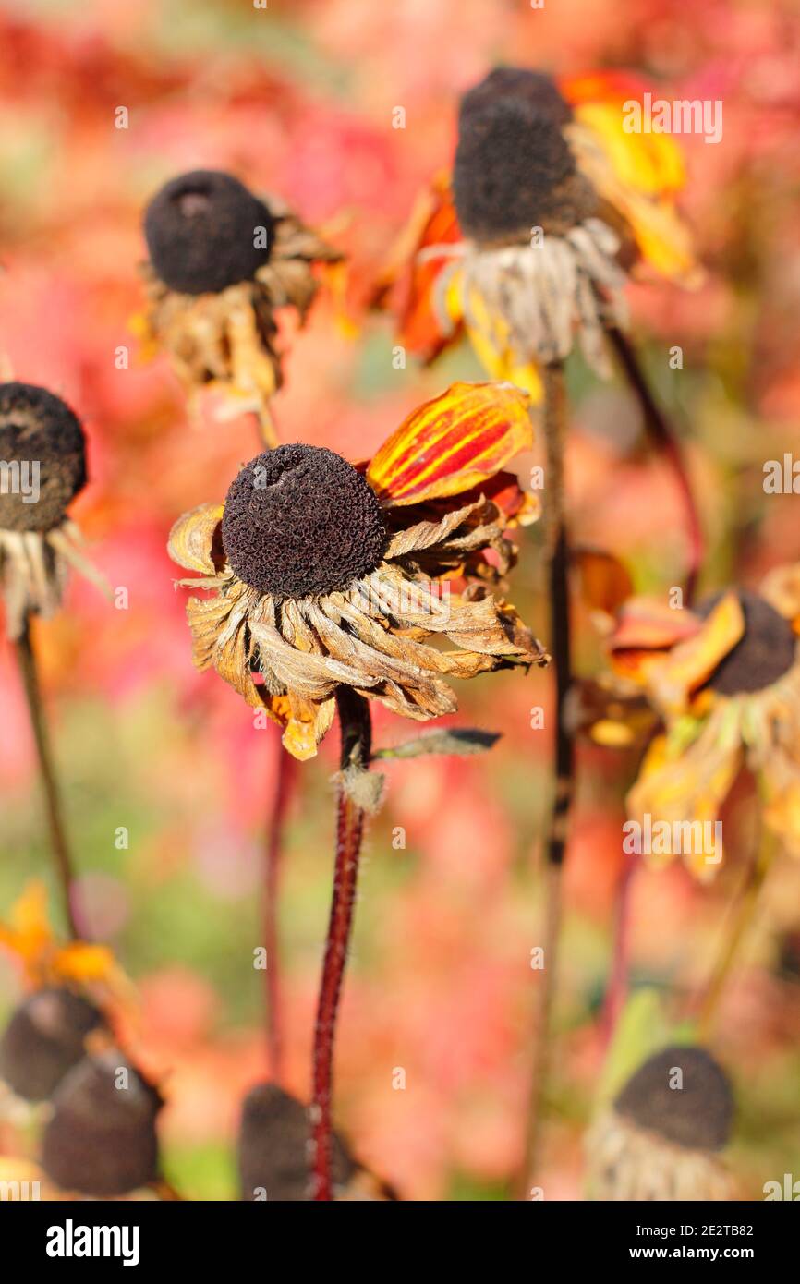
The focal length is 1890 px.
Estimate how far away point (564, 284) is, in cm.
24.7
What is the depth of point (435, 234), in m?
0.265
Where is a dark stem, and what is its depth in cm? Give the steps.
Location: (562, 757)
Opposite edges: (523, 1193), (562, 371)
Span in the image = sqrt((562 - 523)^2 + (1193 - 371)^2) = 823 px
True span ≈ 11.5 cm
Depth = focal length * true span / span in the image = 1890 * 11.5 / 823 = 26.4 cm
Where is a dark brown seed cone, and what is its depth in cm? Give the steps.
Location: (516, 161)
Opposite edges: (506, 66), (524, 240)
Span in the image = sqrt((524 - 506)^2 + (240 - 66)^2) = 175 px
True span ≈ 2.3 cm
Depth = focal length * true span / span in the image = 1890 * 2.3 / 175 = 24.8 cm
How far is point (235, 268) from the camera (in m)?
0.255
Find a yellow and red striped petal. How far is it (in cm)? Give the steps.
Location: (452, 443)
Opposite edges: (374, 488), (528, 401)
Span in the image = sqrt((528 - 374)^2 + (488 - 401)^2) = 177 px
True span ≈ 1.9 cm
Depth = focal length * true span / span in the image = 1890 * 1.9 / 177 = 20.3 cm
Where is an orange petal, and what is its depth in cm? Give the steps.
Location: (420, 270)
Opposite edges: (410, 351), (437, 175)
Span in the image = sqrt((437 - 410)^2 + (351 - 175)^2) = 178 px
True span ≈ 2.5 cm
Depth = focal length * true span / span in the image = 1890 * 2.5 / 178 = 26.5 cm
